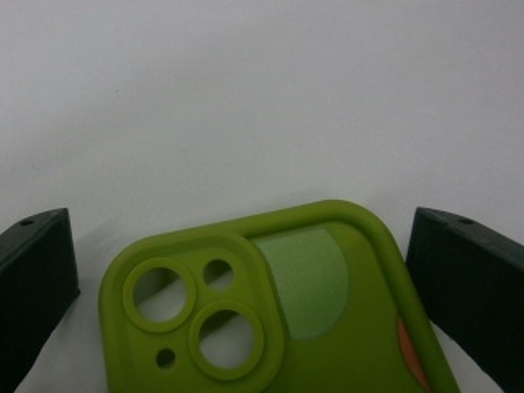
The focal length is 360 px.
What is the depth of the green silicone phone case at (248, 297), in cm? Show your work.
Physical size ~ 7.7 cm
Edge pixels: (100, 297), (416, 297)
Size in the image = 416 - 100 = 316 px
Depth = focal length * physical size / size in the image = 360 * 7.7 / 316 = 8.8 cm
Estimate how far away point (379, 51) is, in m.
0.136
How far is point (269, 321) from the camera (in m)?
0.085
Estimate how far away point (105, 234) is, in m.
0.104
